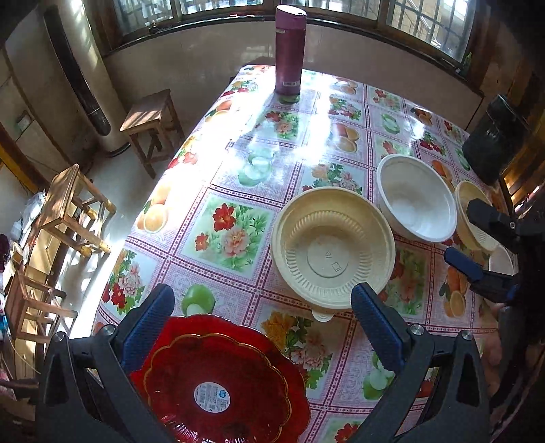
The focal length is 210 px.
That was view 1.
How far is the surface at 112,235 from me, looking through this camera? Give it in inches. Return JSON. {"estimate_in": 43.9}
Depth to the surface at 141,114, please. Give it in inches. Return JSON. {"estimate_in": 36.8}
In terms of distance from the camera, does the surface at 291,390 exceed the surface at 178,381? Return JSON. {"estimate": false}
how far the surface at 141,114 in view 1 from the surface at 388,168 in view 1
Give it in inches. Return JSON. {"estimate_in": 48.3}
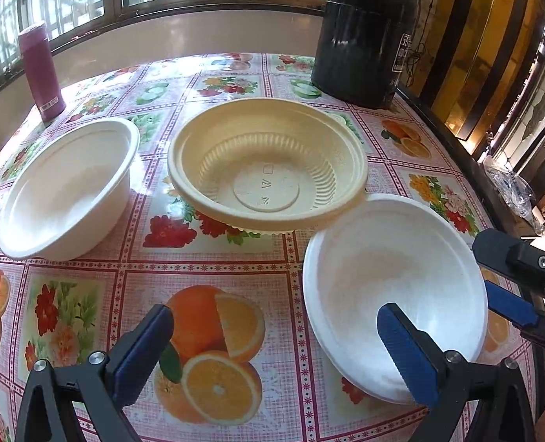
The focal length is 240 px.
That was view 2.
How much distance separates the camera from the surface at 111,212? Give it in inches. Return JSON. {"estimate_in": 5.7}
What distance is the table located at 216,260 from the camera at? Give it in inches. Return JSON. {"estimate_in": 6.4}
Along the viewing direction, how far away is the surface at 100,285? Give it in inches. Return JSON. {"estimate_in": 5.5}
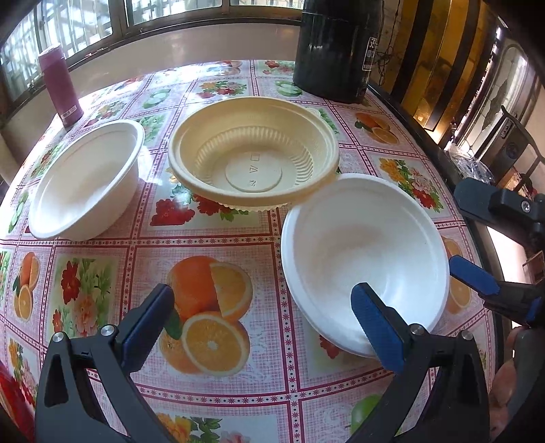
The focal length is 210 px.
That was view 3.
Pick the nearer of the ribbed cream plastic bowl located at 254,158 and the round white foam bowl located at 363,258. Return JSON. {"estimate": "round white foam bowl"}
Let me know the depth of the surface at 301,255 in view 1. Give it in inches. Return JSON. {"estimate_in": 10.1}
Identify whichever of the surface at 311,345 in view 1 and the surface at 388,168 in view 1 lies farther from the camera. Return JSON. {"estimate": "surface at 388,168 in view 1"}
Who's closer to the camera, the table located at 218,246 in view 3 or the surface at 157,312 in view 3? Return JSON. {"estimate": "surface at 157,312 in view 3"}
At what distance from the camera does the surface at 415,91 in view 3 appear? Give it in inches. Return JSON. {"estimate_in": 30.4}
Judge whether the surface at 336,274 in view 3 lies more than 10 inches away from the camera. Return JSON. {"estimate": false}
